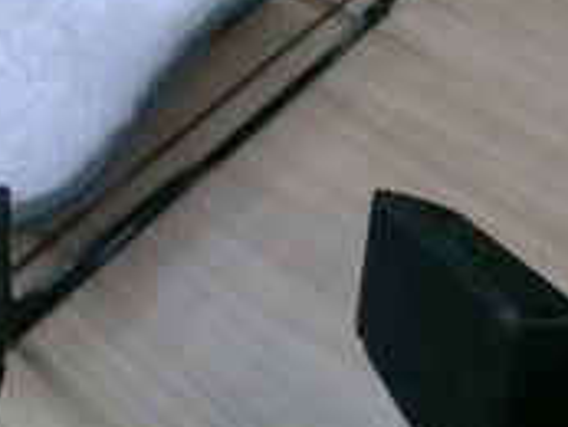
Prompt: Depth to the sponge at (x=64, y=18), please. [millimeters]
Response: Somewhere near 174 millimeters.

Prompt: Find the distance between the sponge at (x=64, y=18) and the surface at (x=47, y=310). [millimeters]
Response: 80 millimeters

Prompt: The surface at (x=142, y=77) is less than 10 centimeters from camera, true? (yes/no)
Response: no

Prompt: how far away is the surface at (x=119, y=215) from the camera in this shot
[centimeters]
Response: 21.0 centimeters, roughly.

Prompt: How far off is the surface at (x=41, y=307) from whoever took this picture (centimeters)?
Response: The surface at (x=41, y=307) sits about 19.1 centimeters away.

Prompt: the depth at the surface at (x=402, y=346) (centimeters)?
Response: Roughly 9.9 centimeters.

